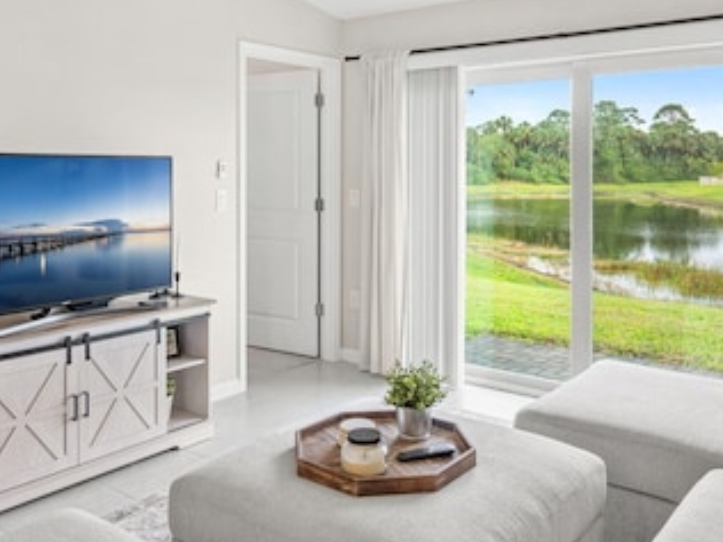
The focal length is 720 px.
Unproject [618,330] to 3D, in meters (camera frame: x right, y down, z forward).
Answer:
(1.48, 0.33, 4.17)

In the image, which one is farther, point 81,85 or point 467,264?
point 467,264

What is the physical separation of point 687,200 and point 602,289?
69cm

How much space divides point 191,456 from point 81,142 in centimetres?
169

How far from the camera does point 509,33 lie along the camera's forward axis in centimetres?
424

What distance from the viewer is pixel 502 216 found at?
15.0 feet

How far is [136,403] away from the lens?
11.5 ft

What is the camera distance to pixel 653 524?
252cm

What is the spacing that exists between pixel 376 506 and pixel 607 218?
2.69 metres

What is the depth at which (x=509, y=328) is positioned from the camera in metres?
4.69

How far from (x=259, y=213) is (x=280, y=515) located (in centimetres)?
375

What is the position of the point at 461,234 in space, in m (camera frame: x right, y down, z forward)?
(0.65, -0.25, 4.67)

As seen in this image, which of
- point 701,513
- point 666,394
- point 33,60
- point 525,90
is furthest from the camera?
point 525,90

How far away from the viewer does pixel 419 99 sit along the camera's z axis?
466cm

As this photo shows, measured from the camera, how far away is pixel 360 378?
16.2 ft

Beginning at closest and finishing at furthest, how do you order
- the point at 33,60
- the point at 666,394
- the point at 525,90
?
the point at 666,394
the point at 33,60
the point at 525,90

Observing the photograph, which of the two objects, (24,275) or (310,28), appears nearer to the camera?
(24,275)

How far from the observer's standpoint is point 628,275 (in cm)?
409

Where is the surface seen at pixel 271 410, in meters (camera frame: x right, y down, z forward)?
(-0.53, 0.80, 4.33)

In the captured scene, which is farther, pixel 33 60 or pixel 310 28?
pixel 310 28

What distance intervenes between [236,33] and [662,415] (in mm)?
3194

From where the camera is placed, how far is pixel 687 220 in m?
3.87

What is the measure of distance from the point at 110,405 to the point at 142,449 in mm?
312
